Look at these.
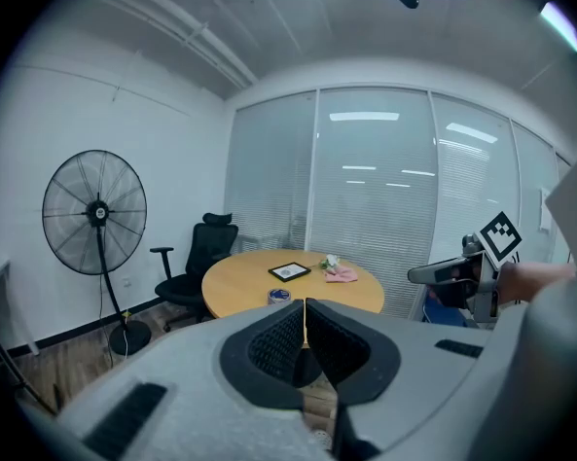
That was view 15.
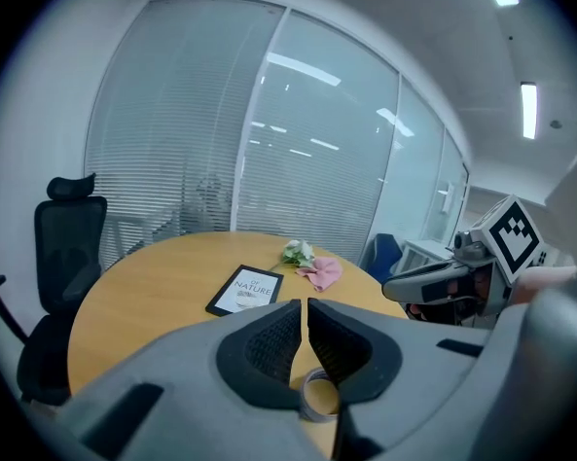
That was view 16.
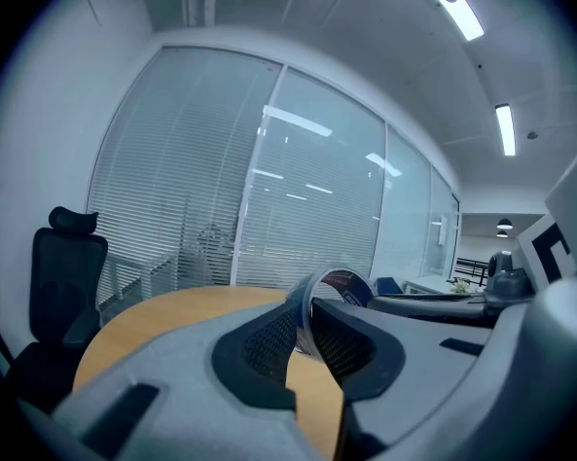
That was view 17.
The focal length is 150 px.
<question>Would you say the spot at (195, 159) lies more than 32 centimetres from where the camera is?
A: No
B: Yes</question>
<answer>B</answer>
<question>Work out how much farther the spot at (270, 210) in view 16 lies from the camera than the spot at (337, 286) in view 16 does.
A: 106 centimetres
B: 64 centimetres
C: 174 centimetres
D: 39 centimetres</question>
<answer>D</answer>
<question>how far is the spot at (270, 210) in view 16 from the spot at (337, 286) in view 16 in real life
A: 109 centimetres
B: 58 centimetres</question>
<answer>B</answer>
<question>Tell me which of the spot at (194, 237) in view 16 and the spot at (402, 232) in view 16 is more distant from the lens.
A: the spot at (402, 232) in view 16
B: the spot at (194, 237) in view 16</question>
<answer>A</answer>
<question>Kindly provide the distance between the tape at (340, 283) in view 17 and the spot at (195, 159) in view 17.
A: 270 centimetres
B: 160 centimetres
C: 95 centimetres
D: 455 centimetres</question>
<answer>C</answer>
